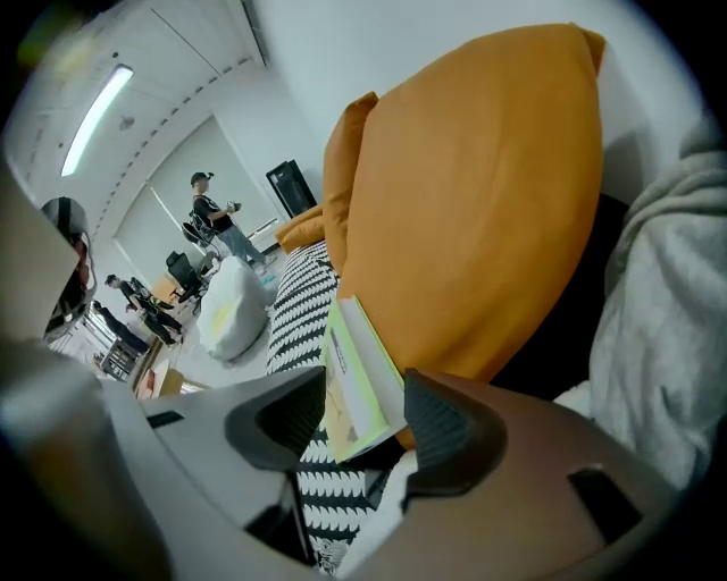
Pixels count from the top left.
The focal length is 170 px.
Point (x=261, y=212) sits 243 cm from the camera.
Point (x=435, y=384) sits 8 cm from the camera.
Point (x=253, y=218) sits 244 cm from the camera.
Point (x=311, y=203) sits 199 cm from the camera.
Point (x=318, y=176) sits 227 cm from the camera.
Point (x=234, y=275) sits 111 cm from the camera.
